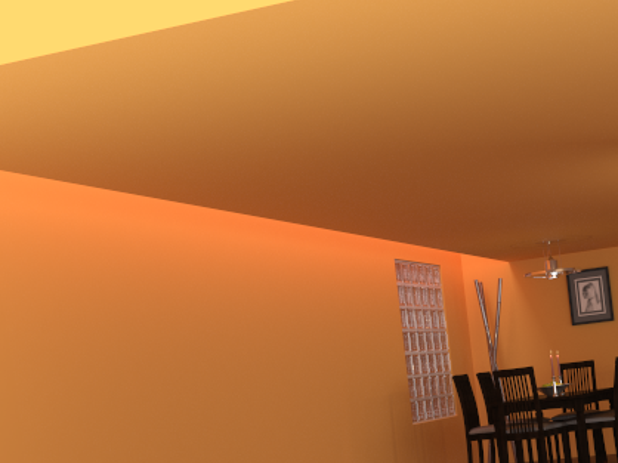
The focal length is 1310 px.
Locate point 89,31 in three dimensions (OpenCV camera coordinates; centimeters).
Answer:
(-54, -49, 342)

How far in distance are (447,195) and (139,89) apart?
3.08 m

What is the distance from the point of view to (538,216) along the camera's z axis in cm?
806

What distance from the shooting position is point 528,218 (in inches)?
318

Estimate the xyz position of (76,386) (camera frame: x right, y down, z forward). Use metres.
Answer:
(-1.02, 0.69, 5.85)

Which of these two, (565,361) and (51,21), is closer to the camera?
(51,21)

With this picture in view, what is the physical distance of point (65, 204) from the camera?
19.7ft

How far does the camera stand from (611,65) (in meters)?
4.17

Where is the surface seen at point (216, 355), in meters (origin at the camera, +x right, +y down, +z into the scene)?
(-0.49, 0.67, 7.06)

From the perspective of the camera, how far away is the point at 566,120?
502 centimetres

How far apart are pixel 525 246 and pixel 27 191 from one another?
500 cm

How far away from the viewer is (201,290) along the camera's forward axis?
7.03m

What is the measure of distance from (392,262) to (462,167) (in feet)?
12.7

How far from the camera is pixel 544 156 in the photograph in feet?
19.0

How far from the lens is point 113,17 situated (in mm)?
3395

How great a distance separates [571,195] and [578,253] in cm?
376

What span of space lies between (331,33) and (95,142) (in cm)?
136

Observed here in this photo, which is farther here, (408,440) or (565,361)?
(565,361)

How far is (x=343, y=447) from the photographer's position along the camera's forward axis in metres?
8.41

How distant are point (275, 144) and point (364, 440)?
13.8 ft

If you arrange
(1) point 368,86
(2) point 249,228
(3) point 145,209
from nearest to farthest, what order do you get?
(1) point 368,86 → (3) point 145,209 → (2) point 249,228

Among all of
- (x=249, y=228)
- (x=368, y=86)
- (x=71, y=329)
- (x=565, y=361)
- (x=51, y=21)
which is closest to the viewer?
(x=51, y=21)
